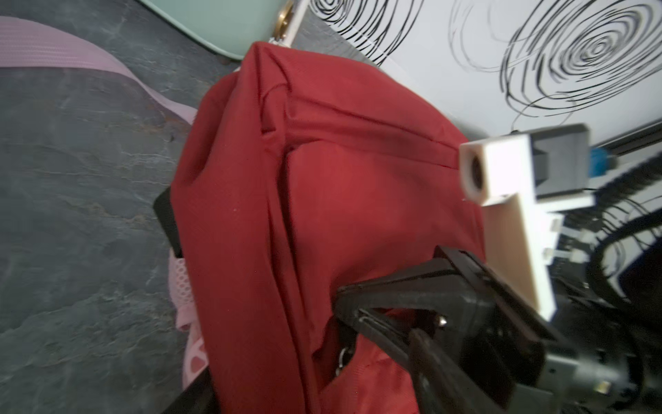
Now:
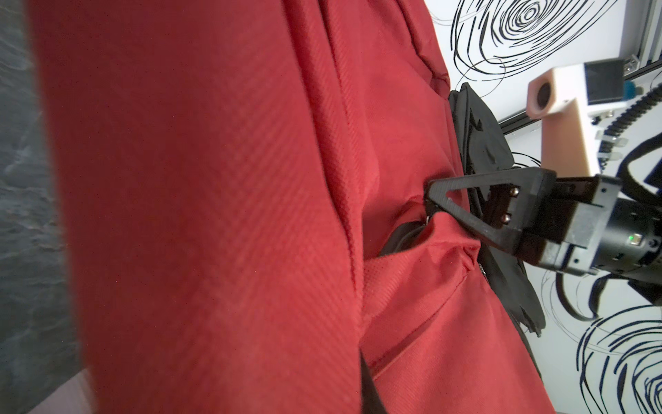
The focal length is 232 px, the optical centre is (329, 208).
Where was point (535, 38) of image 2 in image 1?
[611, 69]
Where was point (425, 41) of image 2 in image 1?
[443, 130]
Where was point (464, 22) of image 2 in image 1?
[514, 66]
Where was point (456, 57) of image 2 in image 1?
[509, 97]
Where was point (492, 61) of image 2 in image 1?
[555, 97]
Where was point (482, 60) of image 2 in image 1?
[542, 97]
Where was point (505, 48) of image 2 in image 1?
[571, 83]
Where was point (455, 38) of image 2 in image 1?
[506, 81]
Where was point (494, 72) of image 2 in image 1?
[560, 106]
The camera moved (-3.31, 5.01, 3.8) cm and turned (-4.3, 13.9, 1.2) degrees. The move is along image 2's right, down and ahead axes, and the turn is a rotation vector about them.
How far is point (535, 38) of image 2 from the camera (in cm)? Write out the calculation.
Same point in image 1: (611, 69)
Lens distortion: small, but non-square pixels can throw off triangulation
Depth ≈ 50.9 cm
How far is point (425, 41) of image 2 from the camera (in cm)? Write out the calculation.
Same point in image 1: (443, 130)
Lens distortion: small, but non-square pixels can throw off triangulation
Depth ≈ 21.6 cm
